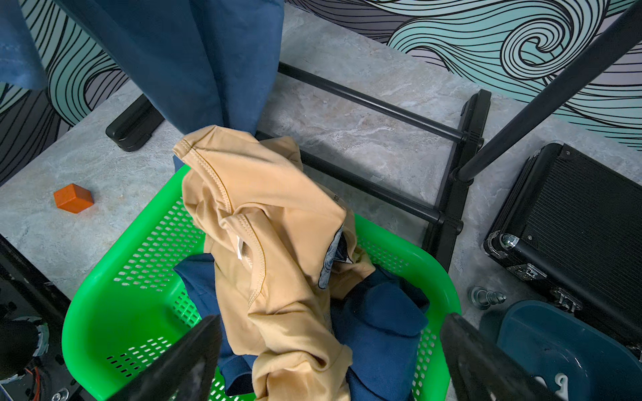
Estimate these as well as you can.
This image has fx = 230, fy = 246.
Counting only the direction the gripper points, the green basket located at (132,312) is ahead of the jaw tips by thirteen centimetres.
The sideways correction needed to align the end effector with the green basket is twenty-five centimetres to the left.
